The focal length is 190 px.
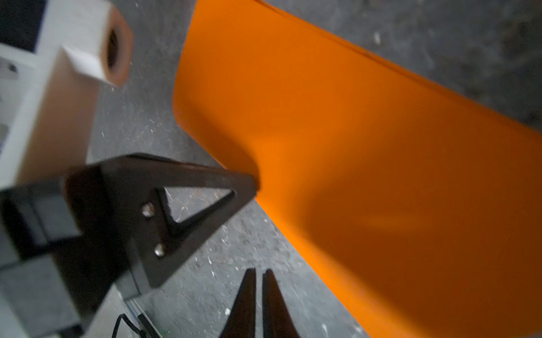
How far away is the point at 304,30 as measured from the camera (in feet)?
0.30

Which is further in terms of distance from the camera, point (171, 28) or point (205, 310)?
point (205, 310)

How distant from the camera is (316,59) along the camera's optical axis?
91mm

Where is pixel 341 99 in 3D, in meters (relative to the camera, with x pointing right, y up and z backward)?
(0.038, 0.030, -0.088)

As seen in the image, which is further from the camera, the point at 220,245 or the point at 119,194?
the point at 220,245

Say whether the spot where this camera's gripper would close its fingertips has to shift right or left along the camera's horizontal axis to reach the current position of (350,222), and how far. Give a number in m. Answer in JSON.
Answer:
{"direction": "right", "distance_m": 0.046}

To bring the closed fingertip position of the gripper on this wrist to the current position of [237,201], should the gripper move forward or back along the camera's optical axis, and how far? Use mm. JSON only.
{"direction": "forward", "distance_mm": 27}

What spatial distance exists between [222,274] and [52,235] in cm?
14.5

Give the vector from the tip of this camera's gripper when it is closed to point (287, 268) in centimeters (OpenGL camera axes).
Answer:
(2.0, -1.3, -3.5)

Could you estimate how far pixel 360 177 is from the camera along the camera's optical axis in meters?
0.09

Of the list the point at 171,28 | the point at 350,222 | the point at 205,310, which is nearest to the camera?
the point at 350,222

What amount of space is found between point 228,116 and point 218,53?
4.0 cm

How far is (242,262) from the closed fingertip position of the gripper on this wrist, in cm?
7.1

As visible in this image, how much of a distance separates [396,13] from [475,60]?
30 mm

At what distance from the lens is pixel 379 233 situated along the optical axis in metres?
0.09

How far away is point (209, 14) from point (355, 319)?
0.647ft

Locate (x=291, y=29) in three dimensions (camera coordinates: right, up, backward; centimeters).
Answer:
(1.6, 6.7, -9.6)

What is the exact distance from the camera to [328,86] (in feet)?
0.30

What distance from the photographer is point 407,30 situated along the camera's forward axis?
0.229ft

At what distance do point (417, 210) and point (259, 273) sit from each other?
11.4cm

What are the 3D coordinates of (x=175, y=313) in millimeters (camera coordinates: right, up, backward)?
(-132, -212, -297)

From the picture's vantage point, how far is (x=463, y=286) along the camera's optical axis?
0.07 metres

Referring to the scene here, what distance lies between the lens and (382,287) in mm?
90

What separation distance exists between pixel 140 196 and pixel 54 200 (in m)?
0.03

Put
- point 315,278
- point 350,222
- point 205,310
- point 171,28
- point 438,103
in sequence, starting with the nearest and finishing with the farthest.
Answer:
point 438,103 < point 350,222 < point 315,278 < point 171,28 < point 205,310

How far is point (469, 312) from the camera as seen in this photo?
0.07 meters
